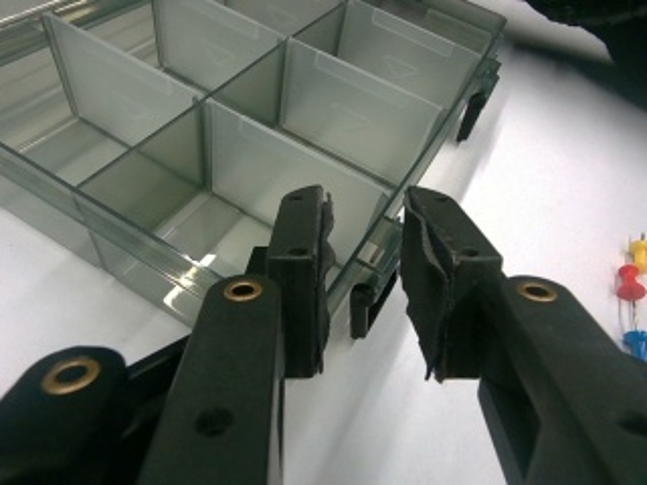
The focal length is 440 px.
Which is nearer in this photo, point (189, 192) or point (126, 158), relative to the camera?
point (126, 158)

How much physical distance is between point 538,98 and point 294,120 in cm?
16.1

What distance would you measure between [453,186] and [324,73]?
0.245 feet

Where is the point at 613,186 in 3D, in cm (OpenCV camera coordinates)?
(14.5, -2.8, 21.4)

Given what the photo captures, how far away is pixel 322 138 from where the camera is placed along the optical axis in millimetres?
184

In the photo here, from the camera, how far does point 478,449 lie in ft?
0.406

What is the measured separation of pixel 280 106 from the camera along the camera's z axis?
7.20 inches

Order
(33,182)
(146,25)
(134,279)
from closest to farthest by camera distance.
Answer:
1. (33,182)
2. (134,279)
3. (146,25)

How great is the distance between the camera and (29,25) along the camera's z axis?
140 millimetres

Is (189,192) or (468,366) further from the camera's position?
(189,192)

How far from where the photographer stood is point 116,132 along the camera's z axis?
167 mm

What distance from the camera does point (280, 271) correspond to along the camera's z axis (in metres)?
0.074

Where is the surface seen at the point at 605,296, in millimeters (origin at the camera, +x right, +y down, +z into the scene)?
(110, 21, 168)

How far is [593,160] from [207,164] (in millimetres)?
196

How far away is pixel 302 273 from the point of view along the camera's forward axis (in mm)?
74

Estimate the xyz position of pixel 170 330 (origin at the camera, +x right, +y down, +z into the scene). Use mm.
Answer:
(-45, 26, 130)

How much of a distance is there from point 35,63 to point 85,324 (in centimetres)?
9.1

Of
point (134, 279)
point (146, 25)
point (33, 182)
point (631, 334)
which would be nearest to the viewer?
point (33, 182)

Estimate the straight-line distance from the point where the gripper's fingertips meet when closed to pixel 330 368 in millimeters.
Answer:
42

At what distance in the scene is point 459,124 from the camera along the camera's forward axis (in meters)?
0.207

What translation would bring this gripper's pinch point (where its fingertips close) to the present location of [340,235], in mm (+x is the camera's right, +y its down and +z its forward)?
(-7, -4, 29)

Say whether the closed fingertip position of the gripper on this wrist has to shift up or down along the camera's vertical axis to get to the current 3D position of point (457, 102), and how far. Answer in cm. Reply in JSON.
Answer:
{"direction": "up", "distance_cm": 5.2}

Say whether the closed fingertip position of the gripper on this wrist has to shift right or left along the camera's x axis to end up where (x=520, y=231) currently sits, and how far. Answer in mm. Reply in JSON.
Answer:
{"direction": "right", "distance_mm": 70}

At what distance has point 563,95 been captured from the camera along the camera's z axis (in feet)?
0.865

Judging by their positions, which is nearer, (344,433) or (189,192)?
(344,433)

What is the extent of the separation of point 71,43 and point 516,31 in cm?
29.2

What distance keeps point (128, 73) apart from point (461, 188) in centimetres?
13.7
